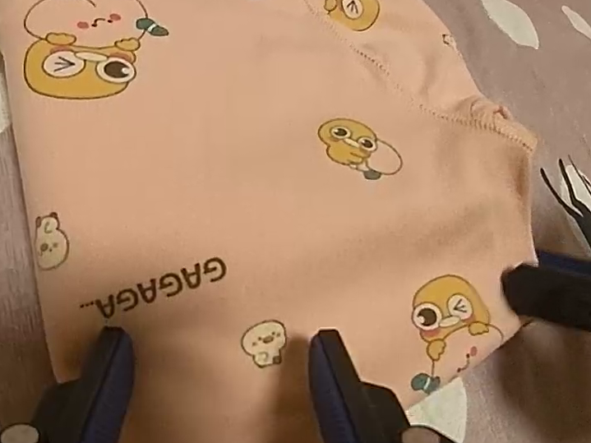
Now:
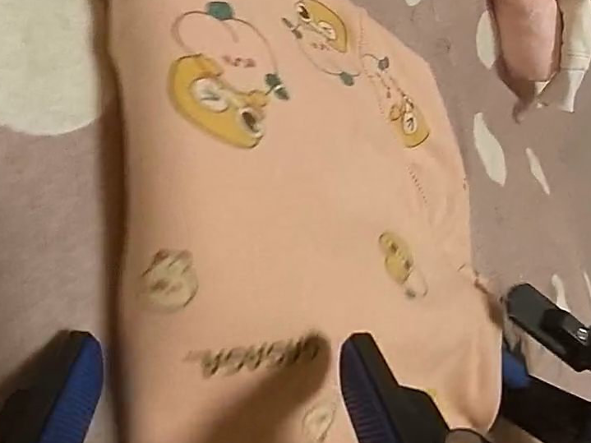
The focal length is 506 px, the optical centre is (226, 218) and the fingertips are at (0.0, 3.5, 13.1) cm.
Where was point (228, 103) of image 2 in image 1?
[85, 63]
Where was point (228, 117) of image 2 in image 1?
[86, 75]
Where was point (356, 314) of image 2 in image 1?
[292, 218]
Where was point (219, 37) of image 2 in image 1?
[72, 10]
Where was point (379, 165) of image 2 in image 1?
[310, 60]
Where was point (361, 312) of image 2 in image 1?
[300, 214]
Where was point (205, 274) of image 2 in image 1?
[76, 228]
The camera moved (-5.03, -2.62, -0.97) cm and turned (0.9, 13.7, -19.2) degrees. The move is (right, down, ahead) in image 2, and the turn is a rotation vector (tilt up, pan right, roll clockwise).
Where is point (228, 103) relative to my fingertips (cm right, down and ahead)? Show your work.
In image 1: (85, 63)
Lens distortion: noticeable, but triangulation still works here
Corrected for the turn = (85, 63) rotated by (-0.9, -13.7, 19.2) degrees = (12, -4)
Shift in x = 12 - 228 = -216 px
Pixels from centre = 12 - 226 = -214 px
Depth = (focal length * move right - pixels from centre * move ahead) / shift = (506 * (-5.03) - (-214) * (-0.97)) / (-216) = (-2545.18 - 207.58) / (-216) = -2752.76 / (-216) = 12.7 cm
Right of the camera = (x - centre x) * depth / focal length = (228 - 226) * 12.7 / 506 = 0.1 cm
Down from the camera = (y - centre y) * depth / focal length = (103 - 218) * 12.7 / 506 = -2.9 cm
Offset = (right, down, depth) - fingertips = (0.1, -2.9, 12.7) - (0.0, 3.5, 13.1) = (0.1, -6.4, -0.4) cm
Would closing now pinch that exact spot? no
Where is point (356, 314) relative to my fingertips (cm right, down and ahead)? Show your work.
In image 1: (292, 218)
Lens distortion: small
Corrected for the turn = (292, 218) rotated by (-0.9, -13.7, 19.2) degrees = (168, 227)
Shift in x = 168 - 356 = -188 px
Pixels from centre = 168 - 226 = -58 px
Depth = (focal length * move right - pixels from centre * move ahead) / shift = (506 * (-5.03) - (-58) * (-0.97)) / (-188) = (-2545.18 - 56.26) / (-188) = -2601.44 / (-188) = 13.8 cm
Right of the camera = (x - centre x) * depth / focal length = (356 - 226) * 13.8 / 506 = 3.5 cm
Down from the camera = (y - centre y) * depth / focal length = (314 - 218) * 13.8 / 506 = 2.6 cm
Offset = (right, down, depth) - fingertips = (3.5, 2.6, 13.8) - (0.0, 3.5, 13.1) = (3.5, -0.9, 0.7) cm
Would closing now pinch that exact spot? maybe
